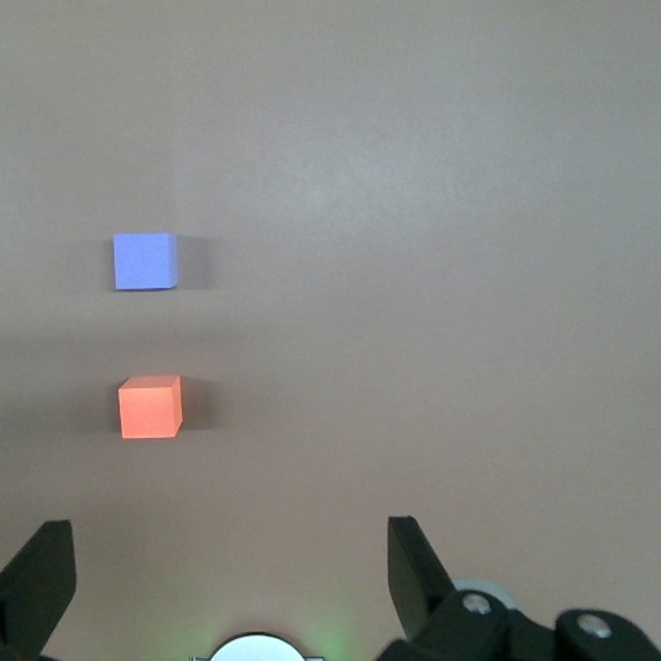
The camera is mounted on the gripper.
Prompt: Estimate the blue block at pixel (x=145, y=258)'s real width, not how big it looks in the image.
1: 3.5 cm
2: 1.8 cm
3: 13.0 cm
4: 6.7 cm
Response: 4

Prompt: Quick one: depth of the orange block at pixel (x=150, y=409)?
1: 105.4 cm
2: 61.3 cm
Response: 2

